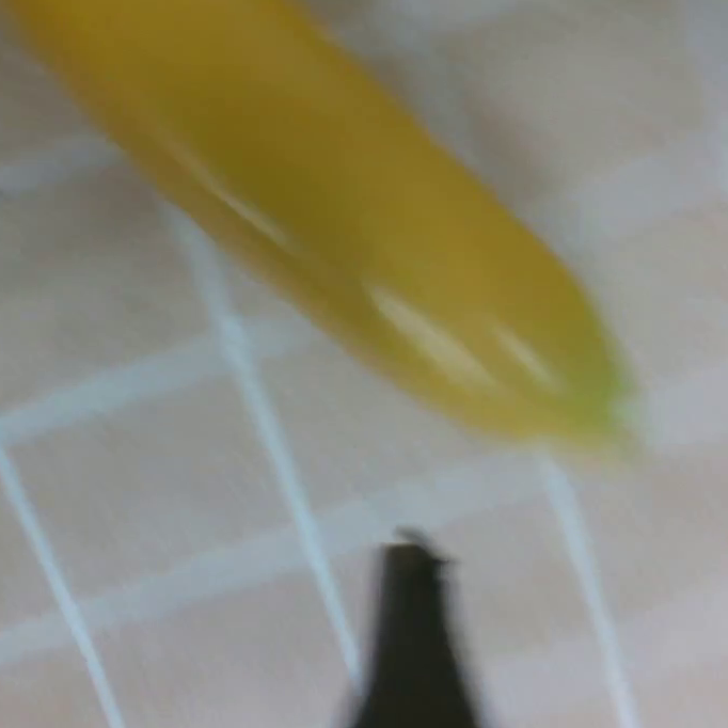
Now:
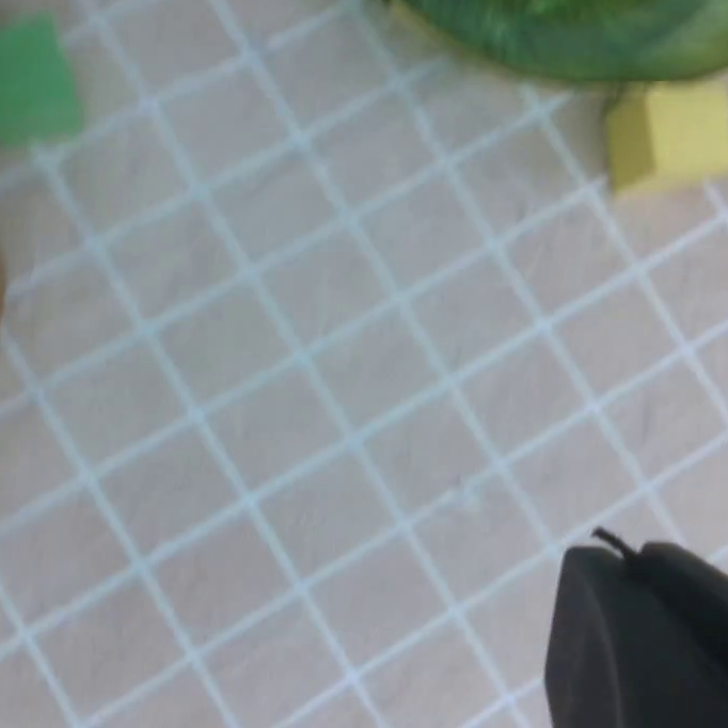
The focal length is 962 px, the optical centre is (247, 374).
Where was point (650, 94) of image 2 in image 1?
out of view
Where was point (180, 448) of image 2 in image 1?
[25, 660]
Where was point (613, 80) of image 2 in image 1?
out of view
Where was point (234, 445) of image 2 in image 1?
[129, 667]
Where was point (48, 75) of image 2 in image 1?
out of view
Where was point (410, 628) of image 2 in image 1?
out of view
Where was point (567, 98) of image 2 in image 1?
out of view
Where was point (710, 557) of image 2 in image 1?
out of view
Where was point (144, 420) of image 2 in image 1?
out of view
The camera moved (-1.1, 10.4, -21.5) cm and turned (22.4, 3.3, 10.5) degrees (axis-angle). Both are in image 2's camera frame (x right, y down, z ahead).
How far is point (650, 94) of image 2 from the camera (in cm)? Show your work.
Same point in image 1: out of view, so can't triangulate
Estimated depth ~ 37.3 cm
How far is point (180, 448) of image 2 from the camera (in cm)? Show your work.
Same point in image 1: (25, 660)
Lens distortion: small
Without the rotation = (25, 660) rotated by (-22.4, -3.3, -10.5) degrees = (15, 1216)
Parallax in y = 1216 - 448 = 768 px
Pixels from centre = 1216 - 374 = 842 px
Depth = (focal length * move down - pixels from centre * move ahead) / parallax = (962 * 10.4 - 842 * (-21.5)) / 768 = (10004.8 - (-18103)) / 768 = 28107.8 / 768 = 36.6 cm
